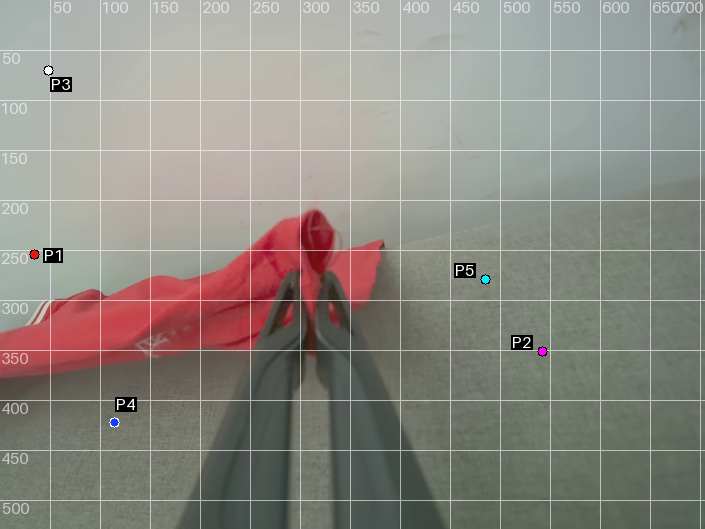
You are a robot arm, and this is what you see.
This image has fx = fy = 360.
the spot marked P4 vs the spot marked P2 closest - The spot marked P2.
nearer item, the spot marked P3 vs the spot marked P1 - The spot marked P3.
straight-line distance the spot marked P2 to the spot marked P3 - 0.47 m.
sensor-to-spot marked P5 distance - 0.22 m.
